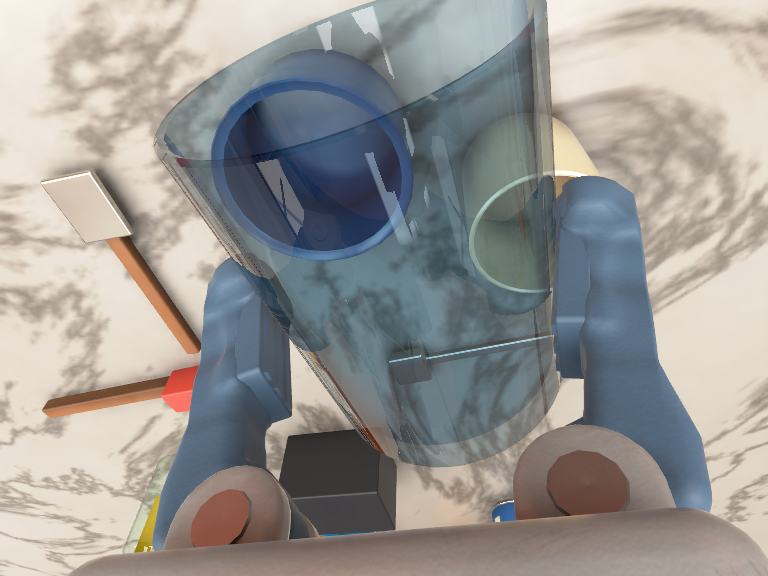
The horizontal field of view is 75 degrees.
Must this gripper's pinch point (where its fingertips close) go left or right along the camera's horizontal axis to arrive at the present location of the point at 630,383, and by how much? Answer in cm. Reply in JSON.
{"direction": "right", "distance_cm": 2.9}

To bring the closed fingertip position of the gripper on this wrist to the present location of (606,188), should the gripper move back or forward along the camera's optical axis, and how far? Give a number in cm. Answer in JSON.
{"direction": "back", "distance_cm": 2.3}

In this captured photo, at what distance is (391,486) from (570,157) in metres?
0.387

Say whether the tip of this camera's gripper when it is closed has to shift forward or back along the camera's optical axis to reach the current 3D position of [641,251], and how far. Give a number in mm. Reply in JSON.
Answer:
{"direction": "back", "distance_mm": 32}

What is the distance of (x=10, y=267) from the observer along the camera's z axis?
38.4 cm

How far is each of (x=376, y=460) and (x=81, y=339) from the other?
285 millimetres

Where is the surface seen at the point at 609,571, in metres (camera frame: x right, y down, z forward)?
(0.018, 0.023, 0.040)

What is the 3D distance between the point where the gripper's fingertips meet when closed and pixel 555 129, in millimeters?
190

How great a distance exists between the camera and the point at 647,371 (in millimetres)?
72

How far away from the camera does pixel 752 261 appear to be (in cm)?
35.4

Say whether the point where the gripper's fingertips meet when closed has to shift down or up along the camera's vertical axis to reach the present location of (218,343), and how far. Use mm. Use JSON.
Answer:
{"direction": "down", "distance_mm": 20}

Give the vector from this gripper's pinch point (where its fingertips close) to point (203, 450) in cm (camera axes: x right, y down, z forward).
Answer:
(-3.7, 3.6, -3.8)

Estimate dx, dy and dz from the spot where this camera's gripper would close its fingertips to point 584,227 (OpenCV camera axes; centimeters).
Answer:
(3.2, -0.3, -2.6)

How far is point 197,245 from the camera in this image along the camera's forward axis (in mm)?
363

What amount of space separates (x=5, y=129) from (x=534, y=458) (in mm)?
372

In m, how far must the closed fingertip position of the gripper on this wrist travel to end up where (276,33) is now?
0.203

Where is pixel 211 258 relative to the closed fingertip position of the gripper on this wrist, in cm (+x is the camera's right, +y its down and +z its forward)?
(-13.4, -1.4, 24.8)

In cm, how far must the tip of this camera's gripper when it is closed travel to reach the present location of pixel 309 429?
42.9

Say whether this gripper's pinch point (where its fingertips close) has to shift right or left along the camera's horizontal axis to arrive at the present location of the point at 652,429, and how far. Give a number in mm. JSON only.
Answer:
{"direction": "right", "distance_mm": 29}

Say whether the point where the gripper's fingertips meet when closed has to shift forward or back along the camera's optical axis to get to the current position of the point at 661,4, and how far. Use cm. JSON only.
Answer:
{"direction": "forward", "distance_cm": 12.9}
